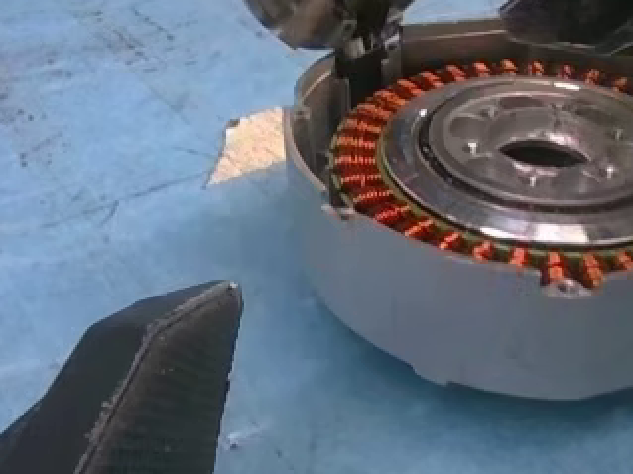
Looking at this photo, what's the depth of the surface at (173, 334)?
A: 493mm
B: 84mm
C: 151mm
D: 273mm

B

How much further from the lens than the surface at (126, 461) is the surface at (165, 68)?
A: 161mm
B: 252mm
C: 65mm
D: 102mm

A

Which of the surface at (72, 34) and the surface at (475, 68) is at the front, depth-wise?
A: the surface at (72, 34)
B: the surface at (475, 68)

B

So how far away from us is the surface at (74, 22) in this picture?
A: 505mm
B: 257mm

B

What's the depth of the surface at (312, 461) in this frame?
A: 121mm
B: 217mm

A

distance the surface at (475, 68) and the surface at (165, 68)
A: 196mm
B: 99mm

B

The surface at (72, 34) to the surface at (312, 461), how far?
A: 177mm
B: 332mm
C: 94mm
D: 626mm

A

